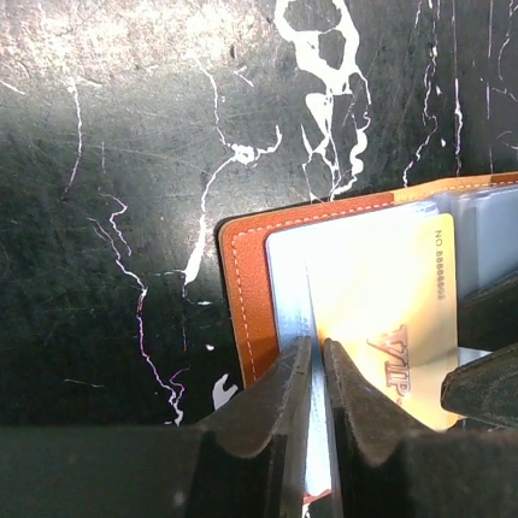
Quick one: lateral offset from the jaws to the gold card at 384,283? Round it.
Roughly 0.02m right for the gold card at 384,283.
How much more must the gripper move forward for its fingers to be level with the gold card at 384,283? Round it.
0.02m along the approach axis.
